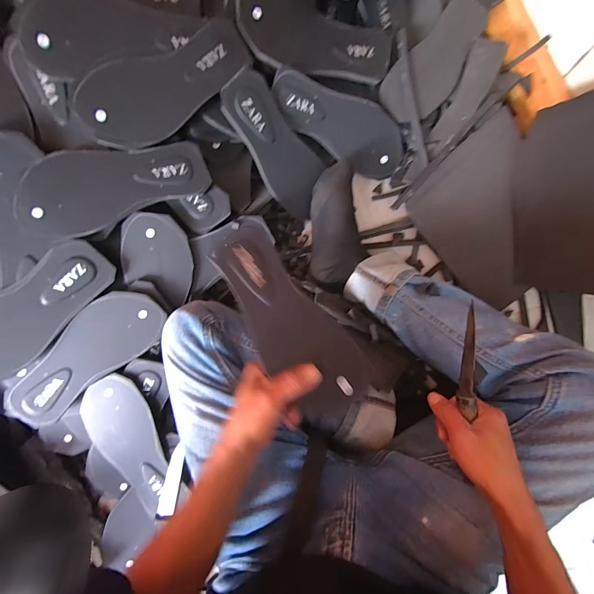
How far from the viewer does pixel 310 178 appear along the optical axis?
20.25 inches

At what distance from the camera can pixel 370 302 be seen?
460 millimetres

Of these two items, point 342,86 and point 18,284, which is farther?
point 342,86

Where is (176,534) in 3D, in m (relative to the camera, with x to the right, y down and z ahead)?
(-0.121, 0.239, 0.290)

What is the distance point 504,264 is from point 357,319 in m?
0.268

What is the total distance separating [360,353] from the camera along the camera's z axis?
0.456 meters

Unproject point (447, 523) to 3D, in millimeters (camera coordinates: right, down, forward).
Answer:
(179, 270, 345)

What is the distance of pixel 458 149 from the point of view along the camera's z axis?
0.480 meters

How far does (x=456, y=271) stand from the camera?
19.68 inches

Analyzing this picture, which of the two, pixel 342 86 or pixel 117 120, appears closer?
pixel 117 120

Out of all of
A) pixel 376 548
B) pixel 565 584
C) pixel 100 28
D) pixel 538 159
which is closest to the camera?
pixel 565 584

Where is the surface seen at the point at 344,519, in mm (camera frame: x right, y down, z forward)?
(56, 266, 345)

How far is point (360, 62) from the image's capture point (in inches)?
18.95

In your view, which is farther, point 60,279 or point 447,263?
point 447,263

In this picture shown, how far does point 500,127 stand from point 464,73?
12.1cm

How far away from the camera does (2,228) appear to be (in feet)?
1.207

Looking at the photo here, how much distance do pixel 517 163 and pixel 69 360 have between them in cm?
76.0

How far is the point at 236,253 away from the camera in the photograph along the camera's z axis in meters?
0.350

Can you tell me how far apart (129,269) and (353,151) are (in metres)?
0.428

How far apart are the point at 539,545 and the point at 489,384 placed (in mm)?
166

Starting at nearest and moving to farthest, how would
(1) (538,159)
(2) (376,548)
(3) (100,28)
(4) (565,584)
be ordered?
(4) (565,584)
(2) (376,548)
(3) (100,28)
(1) (538,159)

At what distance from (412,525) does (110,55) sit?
0.713m

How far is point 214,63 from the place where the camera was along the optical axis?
0.417m
